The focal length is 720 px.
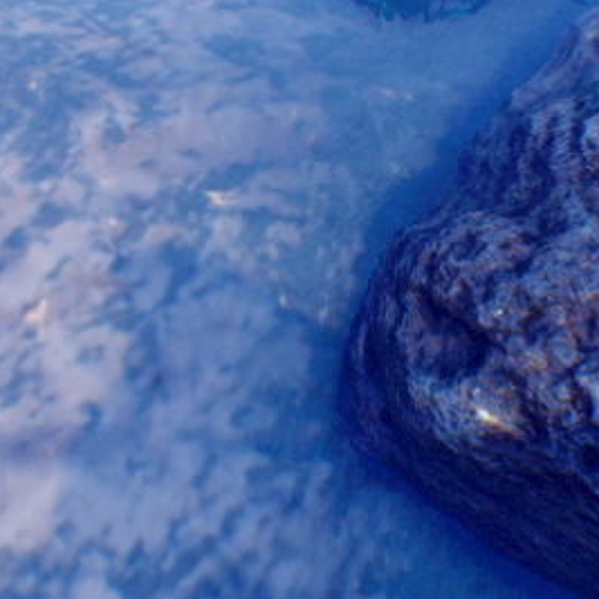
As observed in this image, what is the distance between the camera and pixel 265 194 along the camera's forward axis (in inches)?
236

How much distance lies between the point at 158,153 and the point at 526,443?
3888mm

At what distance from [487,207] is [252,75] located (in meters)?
3.29

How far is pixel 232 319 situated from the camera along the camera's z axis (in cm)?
560

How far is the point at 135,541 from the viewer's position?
5161 mm

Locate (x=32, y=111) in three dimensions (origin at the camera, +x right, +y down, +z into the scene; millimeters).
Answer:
(-2323, -1703, 6336)

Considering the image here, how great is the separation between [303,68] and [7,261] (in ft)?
10.2

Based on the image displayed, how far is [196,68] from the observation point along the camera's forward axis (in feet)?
21.9

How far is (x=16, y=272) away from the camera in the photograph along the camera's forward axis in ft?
18.8

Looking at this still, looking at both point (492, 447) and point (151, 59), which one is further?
point (151, 59)

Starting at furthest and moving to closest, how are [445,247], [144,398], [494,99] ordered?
1. [494,99]
2. [144,398]
3. [445,247]

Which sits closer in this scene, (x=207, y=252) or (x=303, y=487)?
(x=303, y=487)

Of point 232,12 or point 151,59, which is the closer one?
point 151,59

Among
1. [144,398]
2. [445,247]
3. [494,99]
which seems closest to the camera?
[445,247]

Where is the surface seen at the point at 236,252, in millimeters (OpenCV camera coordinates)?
(-476, -426, 5784)

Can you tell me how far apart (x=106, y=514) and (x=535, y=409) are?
2.93 m

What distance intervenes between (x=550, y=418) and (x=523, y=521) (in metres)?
1.05

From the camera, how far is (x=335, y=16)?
7.31m

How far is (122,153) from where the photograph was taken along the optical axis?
6.15 metres

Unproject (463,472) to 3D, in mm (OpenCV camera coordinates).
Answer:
(991, 967, 4473)

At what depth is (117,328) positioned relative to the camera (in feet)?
18.3

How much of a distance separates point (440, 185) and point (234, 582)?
3.26m

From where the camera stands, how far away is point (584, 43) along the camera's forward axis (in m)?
5.18
